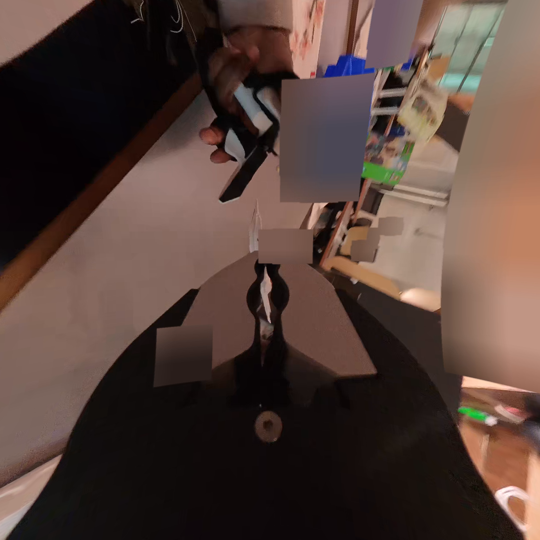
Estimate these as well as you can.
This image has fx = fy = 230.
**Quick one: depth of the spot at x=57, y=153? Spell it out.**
Seventeen centimetres.

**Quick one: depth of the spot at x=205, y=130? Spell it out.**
Twenty-one centimetres.

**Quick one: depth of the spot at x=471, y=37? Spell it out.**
Four hundred fifty-nine centimetres.

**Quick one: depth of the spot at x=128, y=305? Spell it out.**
Twenty-six centimetres.

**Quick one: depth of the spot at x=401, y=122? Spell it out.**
Ninety-nine centimetres.

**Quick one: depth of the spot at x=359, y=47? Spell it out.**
Sixty-two centimetres.

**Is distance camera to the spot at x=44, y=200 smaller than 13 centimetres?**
Nope.

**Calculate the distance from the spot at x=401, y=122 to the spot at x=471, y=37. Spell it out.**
Six hundred forty-six centimetres.

